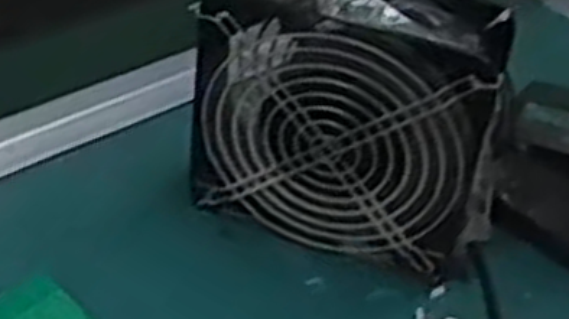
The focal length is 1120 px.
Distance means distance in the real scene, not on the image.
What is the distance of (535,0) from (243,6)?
14.97 inches

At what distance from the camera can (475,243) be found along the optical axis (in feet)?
2.009

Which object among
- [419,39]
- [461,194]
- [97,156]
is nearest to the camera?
[419,39]

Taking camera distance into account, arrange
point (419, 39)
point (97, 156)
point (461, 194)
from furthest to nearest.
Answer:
1. point (97, 156)
2. point (461, 194)
3. point (419, 39)

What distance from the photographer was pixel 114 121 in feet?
2.257

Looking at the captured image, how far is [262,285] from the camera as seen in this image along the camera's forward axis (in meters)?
0.612

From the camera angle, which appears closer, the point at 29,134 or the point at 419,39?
the point at 419,39

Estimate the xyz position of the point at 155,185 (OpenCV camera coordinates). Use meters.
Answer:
(-0.075, 0.015, 0.648)

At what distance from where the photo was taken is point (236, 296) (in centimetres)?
60.5

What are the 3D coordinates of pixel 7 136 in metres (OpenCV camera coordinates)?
(-0.167, -0.014, 0.672)

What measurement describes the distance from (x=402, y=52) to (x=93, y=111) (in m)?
0.239

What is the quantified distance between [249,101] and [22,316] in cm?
15.7

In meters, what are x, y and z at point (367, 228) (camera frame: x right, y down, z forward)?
(0.045, 0.037, 0.606)

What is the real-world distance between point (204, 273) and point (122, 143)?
108mm

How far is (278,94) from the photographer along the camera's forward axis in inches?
22.37

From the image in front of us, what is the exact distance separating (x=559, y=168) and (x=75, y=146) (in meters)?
0.286

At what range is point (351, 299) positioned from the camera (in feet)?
2.005

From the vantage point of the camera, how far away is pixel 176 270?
606 mm

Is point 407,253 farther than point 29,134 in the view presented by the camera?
No

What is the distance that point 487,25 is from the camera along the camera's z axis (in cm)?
56.7

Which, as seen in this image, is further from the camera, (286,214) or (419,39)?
(286,214)

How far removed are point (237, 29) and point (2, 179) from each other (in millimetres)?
179

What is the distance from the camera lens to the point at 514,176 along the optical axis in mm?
665
